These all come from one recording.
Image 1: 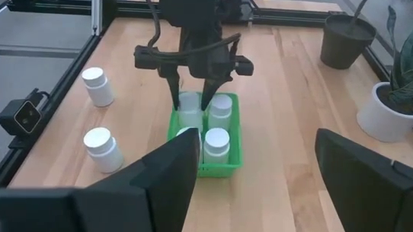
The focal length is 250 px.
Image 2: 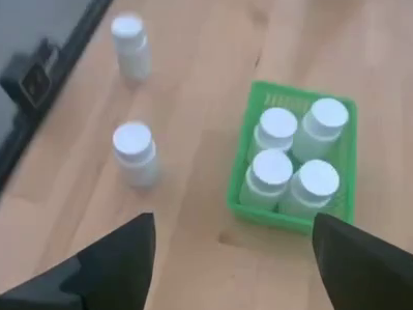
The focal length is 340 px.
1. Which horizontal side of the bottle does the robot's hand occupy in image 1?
Right.
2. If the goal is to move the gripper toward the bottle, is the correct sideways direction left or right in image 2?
Right.
